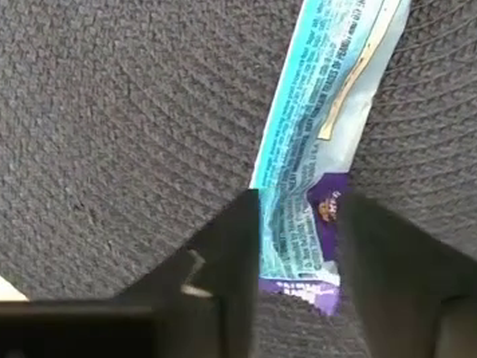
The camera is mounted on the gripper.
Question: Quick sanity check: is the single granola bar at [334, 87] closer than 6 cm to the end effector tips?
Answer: Yes.

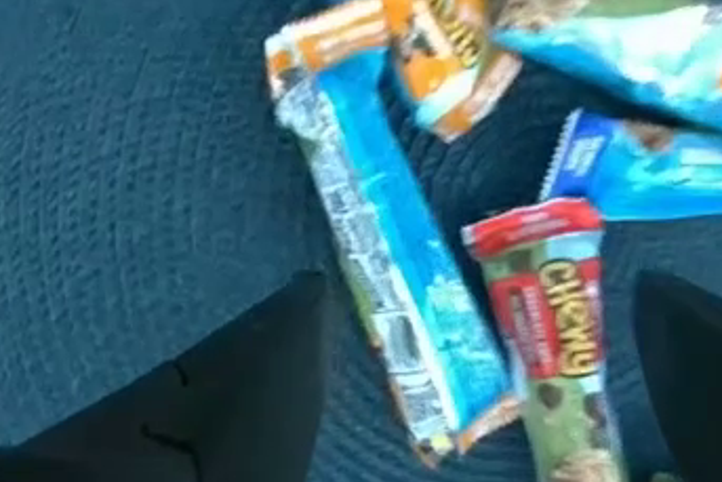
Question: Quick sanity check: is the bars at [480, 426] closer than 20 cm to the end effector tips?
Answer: Yes.

